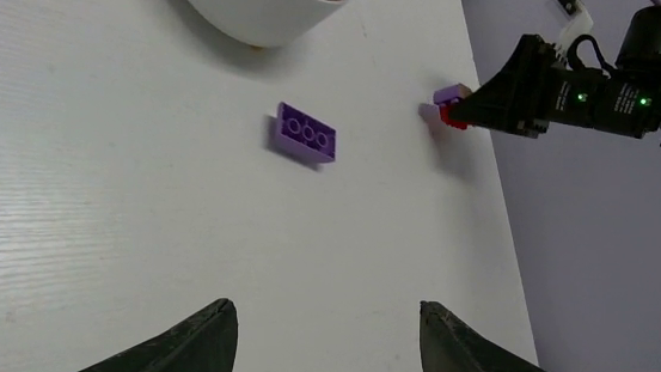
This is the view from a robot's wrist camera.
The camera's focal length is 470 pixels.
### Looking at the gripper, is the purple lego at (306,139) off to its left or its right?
left

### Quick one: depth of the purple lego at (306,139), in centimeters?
about 40.1 centimeters

